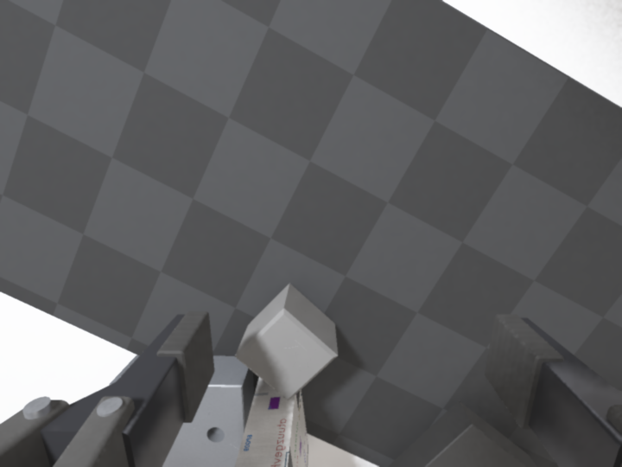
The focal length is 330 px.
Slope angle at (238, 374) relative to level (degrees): 90
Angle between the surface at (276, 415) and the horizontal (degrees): 90
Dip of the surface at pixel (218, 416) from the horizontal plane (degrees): 0
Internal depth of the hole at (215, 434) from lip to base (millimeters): 5
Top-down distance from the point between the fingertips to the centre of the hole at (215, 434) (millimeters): 83
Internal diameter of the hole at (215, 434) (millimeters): 8
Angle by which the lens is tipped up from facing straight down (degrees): 12
